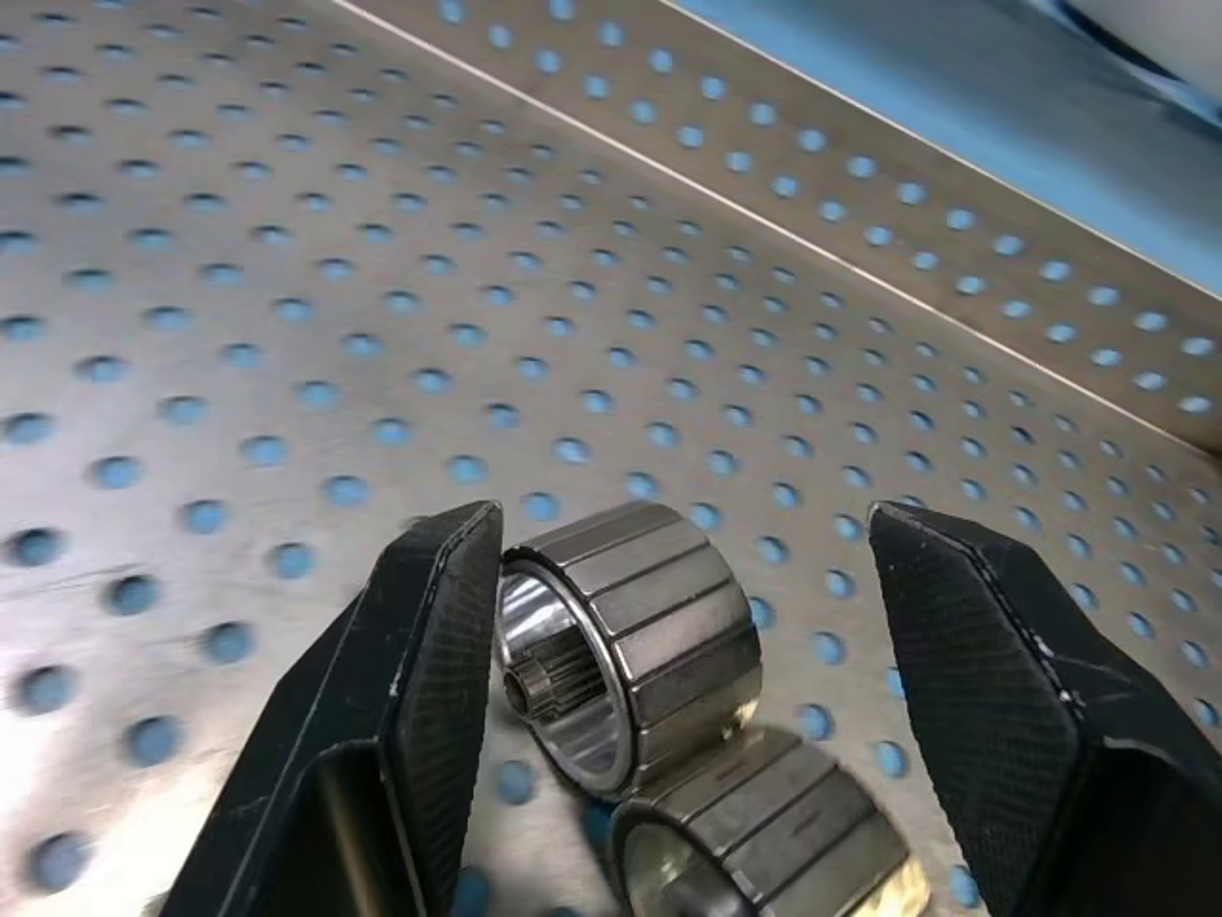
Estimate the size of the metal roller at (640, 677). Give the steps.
Real span ≈ 3.4 cm
Opposite edges: (565, 526), (682, 760)
Span in the image = √((682 - 565)² + (760 - 526)²) = 262 px
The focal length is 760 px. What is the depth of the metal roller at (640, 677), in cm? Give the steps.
Distance from the camera = focal length · real span / span in the image = 760 · 3.4 / 262 = 9.9 cm
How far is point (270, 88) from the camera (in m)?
0.18
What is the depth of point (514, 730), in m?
0.12
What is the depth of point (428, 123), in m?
0.19
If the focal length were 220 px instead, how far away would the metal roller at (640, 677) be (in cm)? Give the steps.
Distance from the camera = focal length · real span / span in the image = 220 · 3.4 / 262 = 2.9 cm
